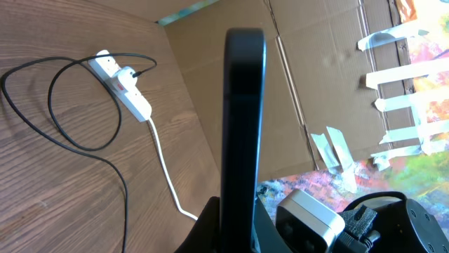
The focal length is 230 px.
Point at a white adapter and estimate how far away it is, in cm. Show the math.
Location: (116, 76)
Endpoints: (102, 56), (151, 112)
Apparent span = √((151 − 102)² + (112 − 56)²) = 74 px
Physical span ≈ 18.9 cm
Depth = focal length × physical span ÷ apparent span = 230 × 18.9 ÷ 74 = 58.7 cm
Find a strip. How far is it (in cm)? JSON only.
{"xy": [325, 150], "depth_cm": 98.8}
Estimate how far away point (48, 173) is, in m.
0.376
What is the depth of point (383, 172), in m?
0.965
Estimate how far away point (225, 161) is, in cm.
6.2
